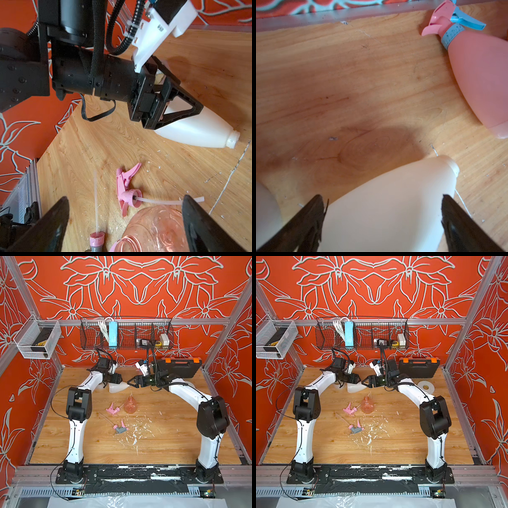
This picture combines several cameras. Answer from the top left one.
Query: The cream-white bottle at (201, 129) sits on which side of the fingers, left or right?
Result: right
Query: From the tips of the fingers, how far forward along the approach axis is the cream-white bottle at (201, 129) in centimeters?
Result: 12.2 cm
